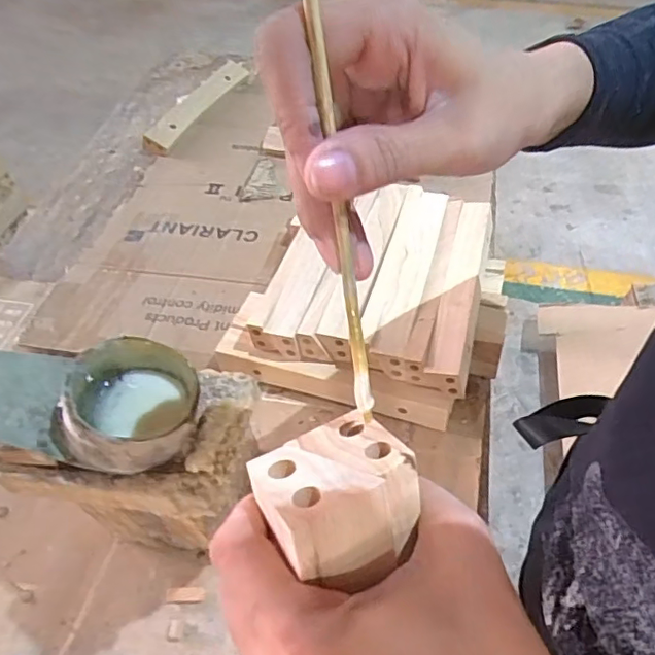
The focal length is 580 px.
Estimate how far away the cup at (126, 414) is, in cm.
40.1
